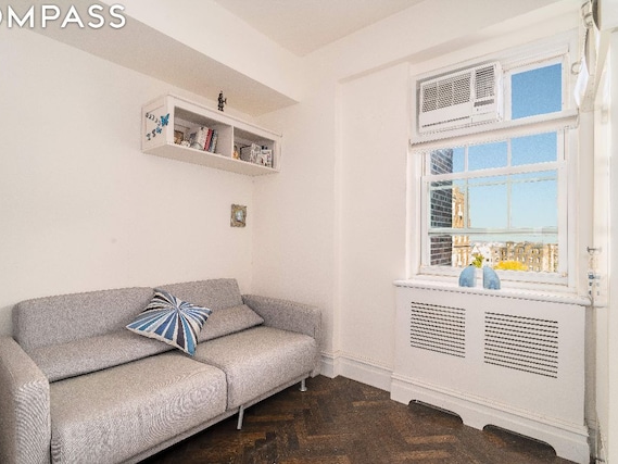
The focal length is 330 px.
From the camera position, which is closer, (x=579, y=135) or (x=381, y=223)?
(x=579, y=135)

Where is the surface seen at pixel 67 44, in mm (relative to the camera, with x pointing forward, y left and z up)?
(2210, 1671, 1300)

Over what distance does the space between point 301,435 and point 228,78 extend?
2728mm

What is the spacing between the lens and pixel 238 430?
2.06 meters

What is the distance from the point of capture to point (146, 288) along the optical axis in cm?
245

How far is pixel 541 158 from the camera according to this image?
236 cm

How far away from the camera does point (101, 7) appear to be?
6.19ft

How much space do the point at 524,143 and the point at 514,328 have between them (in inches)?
50.7

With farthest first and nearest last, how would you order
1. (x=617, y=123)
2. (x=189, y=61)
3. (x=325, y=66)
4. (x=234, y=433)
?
(x=325, y=66) → (x=189, y=61) → (x=234, y=433) → (x=617, y=123)

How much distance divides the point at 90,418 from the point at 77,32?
2.29 meters

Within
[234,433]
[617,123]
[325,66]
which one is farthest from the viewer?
[325,66]

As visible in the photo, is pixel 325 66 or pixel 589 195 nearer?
pixel 589 195

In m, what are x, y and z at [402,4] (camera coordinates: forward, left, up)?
(2.58, -0.72, 1.75)

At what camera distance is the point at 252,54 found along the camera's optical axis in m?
2.79

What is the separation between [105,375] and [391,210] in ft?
7.49

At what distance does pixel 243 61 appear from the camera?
2.71 m

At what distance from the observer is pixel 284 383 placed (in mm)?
2375

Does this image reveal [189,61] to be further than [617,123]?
Yes

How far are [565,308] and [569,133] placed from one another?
1.12m

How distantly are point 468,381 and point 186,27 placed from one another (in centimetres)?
313

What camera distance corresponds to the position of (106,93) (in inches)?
95.0

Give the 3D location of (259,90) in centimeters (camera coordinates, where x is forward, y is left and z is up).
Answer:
(301, 46, 129)

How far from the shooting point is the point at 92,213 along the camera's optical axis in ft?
7.66
